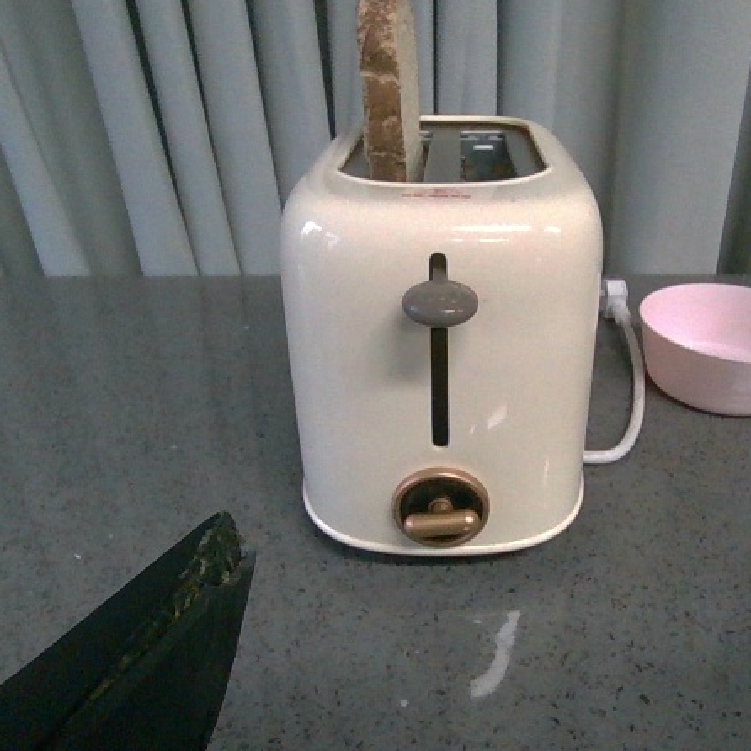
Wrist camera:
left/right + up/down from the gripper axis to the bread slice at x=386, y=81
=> Move 35 millimeters left and 37 millimeters up.
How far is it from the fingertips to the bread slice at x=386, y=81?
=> That's about 235 millimeters.
